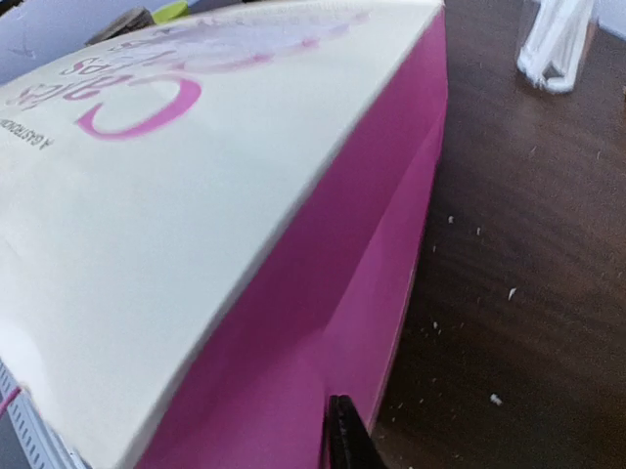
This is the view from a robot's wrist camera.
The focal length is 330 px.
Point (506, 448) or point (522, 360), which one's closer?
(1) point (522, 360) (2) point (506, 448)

(2) point (506, 448)

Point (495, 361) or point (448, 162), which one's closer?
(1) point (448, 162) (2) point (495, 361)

(2) point (495, 361)

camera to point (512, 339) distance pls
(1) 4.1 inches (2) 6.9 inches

(2) 6.9 inches

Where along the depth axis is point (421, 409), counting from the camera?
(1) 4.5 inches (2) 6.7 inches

(2) 6.7 inches

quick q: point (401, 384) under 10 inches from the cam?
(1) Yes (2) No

(1) Yes

